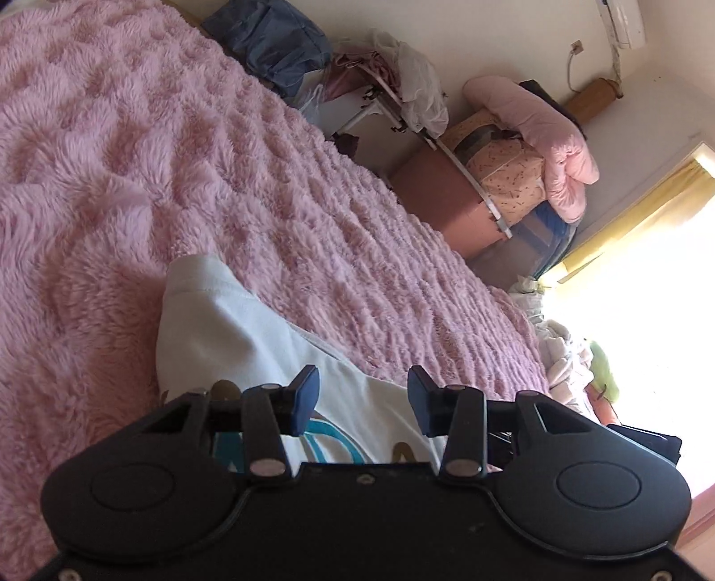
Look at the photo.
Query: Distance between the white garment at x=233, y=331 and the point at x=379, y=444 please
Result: Approx. 146 millimetres.
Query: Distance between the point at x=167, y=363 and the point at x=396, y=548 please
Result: Approx. 144 millimetres.
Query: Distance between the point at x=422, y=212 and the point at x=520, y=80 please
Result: Approx. 1061 millimetres.
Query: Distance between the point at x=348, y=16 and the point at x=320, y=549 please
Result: Approx. 1642 millimetres.
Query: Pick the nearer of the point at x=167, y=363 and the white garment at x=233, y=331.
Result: The point at x=167, y=363.
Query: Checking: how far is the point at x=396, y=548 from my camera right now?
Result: Approx. 42 millimetres.
